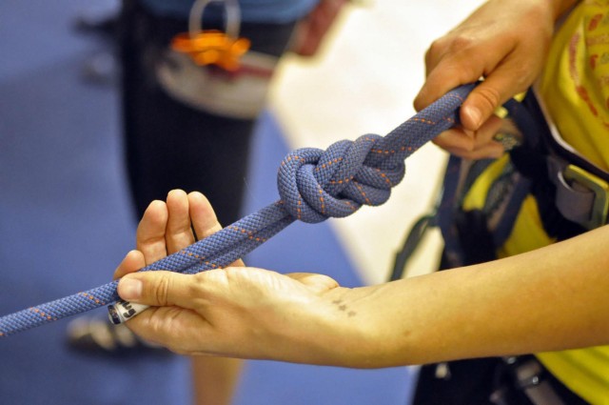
how wide the knot in rope @ (x=337, y=179) is? 0.047 m
What's your best estimate of how long the knot in rope @ (x=337, y=179) is? 0.085 m
